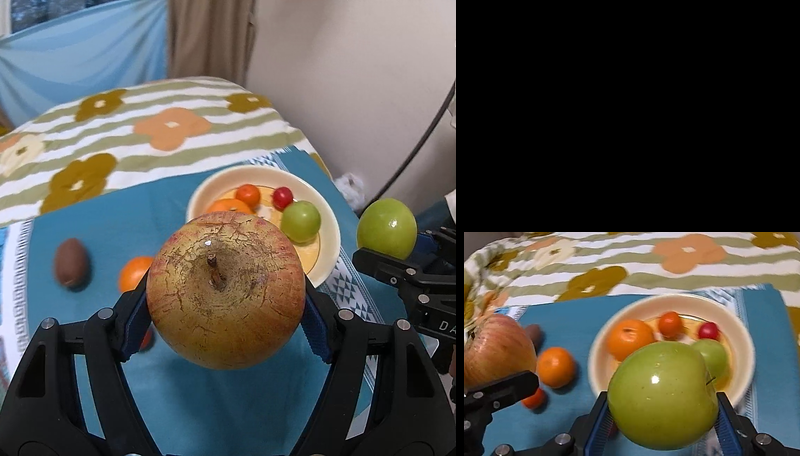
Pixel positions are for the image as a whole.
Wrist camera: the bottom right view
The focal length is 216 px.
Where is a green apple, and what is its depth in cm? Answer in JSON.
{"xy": [663, 395], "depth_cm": 8.1}
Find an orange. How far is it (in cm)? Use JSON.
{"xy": [555, 366], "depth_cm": 25.6}
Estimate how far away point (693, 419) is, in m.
0.08
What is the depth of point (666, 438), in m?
0.08
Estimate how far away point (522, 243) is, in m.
1.13
